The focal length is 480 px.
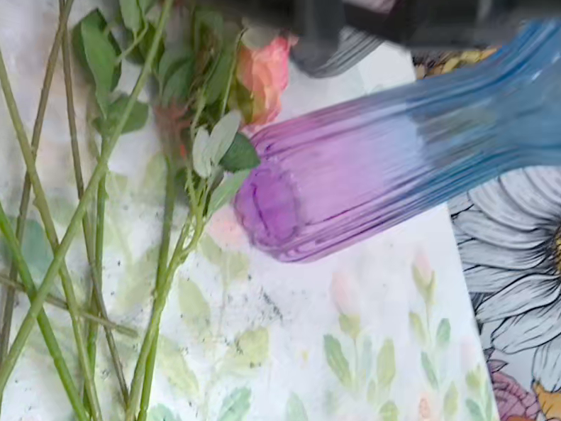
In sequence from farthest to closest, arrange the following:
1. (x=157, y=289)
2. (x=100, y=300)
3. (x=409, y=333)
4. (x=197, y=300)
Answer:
1. (x=409, y=333)
2. (x=197, y=300)
3. (x=157, y=289)
4. (x=100, y=300)

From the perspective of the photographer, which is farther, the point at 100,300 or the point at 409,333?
the point at 409,333

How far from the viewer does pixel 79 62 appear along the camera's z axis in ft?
0.968

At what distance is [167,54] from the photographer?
0.345m

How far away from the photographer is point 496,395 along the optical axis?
750 mm

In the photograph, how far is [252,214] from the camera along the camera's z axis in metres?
0.377

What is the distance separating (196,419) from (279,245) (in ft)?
0.454

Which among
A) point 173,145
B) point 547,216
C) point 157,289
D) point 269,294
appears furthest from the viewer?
point 547,216

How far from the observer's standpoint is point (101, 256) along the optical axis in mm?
267

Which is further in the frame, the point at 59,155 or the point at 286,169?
the point at 286,169

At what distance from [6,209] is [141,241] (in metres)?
0.090

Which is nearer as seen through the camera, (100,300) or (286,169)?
(100,300)

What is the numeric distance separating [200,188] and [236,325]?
9.9 cm

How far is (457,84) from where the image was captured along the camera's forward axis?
0.310 meters

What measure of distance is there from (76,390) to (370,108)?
246 millimetres

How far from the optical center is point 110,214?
0.285 metres

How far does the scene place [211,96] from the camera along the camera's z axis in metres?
0.339

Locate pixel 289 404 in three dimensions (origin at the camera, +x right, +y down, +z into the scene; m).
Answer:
(0.005, 0.141, 0.371)

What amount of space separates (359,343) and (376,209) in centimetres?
17.5

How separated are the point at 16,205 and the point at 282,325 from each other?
0.745 ft

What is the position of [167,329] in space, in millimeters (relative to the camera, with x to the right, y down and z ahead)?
(-73, 71, 295)

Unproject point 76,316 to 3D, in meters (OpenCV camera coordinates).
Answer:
(-0.108, 0.052, 0.234)

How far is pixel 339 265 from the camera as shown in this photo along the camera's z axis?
1.570ft
